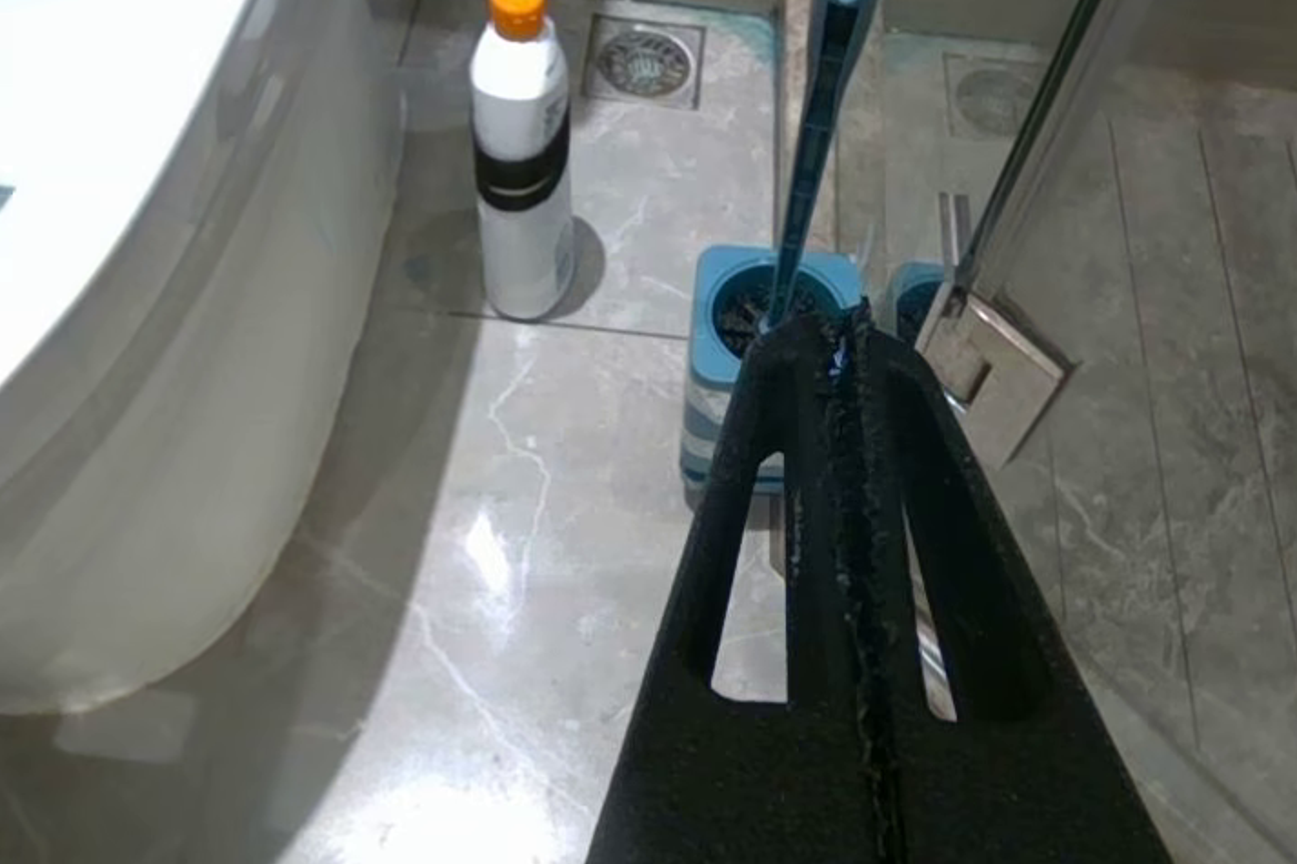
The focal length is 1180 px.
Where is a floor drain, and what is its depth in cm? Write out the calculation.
Pixel: (643, 55)
Opposite edges: (589, 57), (694, 68)
Size in the image = sqrt((694 - 589)^2 + (68 - 57)^2) = 106 px
Real size ≈ 9.0 cm
Distance from the camera = focal length * real size / size in the image = 1180 * 9.0 / 106 = 100.2 cm
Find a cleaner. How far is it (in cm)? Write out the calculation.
Pixel: (521, 128)
Opposite edges: (474, 148), (569, 144)
Size in the image = sqrt((569 - 474)^2 + (148 - 144)^2) = 95 px
Real size ≈ 6.1 cm
Distance from the camera = focal length * real size / size in the image = 1180 * 6.1 / 95 = 75.8 cm
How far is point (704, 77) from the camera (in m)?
1.012
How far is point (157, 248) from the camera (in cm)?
43.8
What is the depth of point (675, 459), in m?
0.834
